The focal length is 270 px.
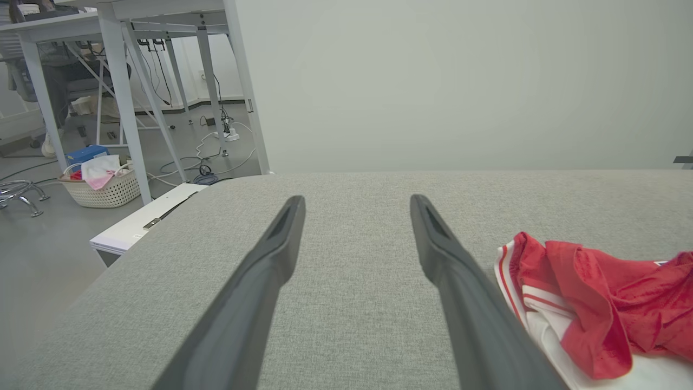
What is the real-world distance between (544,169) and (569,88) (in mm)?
213

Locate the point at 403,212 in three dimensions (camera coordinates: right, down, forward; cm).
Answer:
(7.7, 3.7, 36.0)

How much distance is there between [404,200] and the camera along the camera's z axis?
38.9cm

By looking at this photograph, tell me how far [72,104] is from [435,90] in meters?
2.978

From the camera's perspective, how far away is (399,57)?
0.617 meters

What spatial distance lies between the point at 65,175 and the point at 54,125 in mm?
350

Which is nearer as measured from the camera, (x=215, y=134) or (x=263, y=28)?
(x=263, y=28)

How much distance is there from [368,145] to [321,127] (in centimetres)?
13.8

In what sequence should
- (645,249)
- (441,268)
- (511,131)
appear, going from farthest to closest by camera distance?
(511,131), (645,249), (441,268)

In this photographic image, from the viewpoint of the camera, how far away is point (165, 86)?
2.386 metres

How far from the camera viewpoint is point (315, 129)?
28.64 inches

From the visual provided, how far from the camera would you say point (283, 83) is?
2.220ft

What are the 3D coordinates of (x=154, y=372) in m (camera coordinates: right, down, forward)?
(-0.157, 0.153, 0.205)

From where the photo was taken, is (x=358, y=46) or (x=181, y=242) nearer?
(x=181, y=242)

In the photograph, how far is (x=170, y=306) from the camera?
0.849ft

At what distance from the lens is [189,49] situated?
2.608 m

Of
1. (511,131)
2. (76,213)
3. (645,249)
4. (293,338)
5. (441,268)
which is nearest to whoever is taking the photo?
(441,268)

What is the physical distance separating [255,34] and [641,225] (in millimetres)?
778

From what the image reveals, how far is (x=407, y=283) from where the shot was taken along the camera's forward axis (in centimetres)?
26.0

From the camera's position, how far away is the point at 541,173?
1.526 ft

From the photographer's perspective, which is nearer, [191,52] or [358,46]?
[358,46]

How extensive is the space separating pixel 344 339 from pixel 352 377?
0.029 m

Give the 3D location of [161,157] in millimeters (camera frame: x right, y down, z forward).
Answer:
(-1227, -180, 1723)
